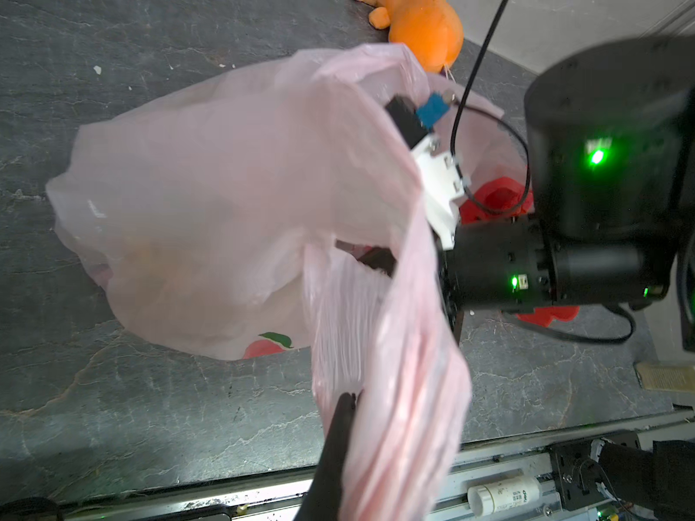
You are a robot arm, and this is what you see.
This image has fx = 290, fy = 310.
### Is it more than 10 cm from the camera to the point at (99, 357)? Answer yes or no.
yes

### Is it more than 22 cm from the camera to the point at (619, 374)? Answer yes or no.
yes

### Is it more than 7 cm from the camera to the point at (569, 281)? Answer yes or no.
yes

### Is it more than 11 cm from the camera to the point at (37, 204)? Answer yes or no.
yes

### Is it more than 18 cm from the camera to the point at (43, 272)? Answer yes or no.
yes

### Is it more than 8 cm from the camera to the point at (543, 185)? Answer yes or no.
yes

### Depth of the point at (124, 74) from the viewer, in cm?
33.0 cm

### Distance, the point at (99, 357) to the point at (543, 185), in cm?
35.2 cm

